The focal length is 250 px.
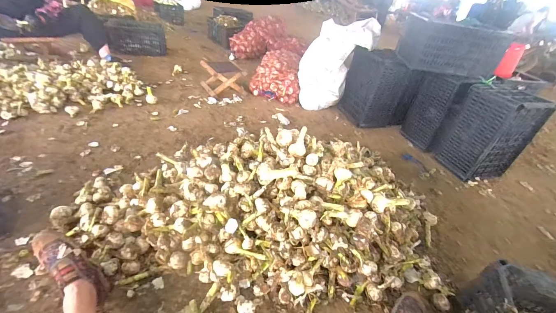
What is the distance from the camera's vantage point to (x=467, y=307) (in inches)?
29.59

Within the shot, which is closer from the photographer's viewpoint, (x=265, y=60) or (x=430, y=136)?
(x=430, y=136)

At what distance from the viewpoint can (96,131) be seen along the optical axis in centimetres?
129.0

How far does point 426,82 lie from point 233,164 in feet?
3.931

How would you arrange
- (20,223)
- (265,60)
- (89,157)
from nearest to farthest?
(20,223) → (89,157) → (265,60)

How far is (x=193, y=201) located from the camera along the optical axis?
800mm

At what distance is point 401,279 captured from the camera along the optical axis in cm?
81.9

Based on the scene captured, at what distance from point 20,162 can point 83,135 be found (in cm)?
25.5

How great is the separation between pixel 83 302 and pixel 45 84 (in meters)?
1.406

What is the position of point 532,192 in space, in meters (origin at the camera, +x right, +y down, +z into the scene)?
(1.380, 0.195, 1.373)

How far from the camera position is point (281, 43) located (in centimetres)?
251.6

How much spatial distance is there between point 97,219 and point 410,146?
1653 mm

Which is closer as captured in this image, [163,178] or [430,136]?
[163,178]

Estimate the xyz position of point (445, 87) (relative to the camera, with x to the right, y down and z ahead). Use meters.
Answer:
(0.901, -0.368, 1.360)

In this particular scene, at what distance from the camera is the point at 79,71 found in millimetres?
1723

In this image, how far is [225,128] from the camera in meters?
1.477

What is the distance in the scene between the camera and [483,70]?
127.3 centimetres

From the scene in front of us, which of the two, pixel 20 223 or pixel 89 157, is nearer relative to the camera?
pixel 20 223

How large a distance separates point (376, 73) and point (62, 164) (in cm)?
163.4

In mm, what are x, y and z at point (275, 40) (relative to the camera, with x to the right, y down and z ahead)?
(-26, -1140, 2500)

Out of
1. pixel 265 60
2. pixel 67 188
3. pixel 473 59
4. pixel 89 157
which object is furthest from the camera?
pixel 265 60

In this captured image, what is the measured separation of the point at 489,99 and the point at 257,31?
6.575ft

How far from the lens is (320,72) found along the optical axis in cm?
165.5
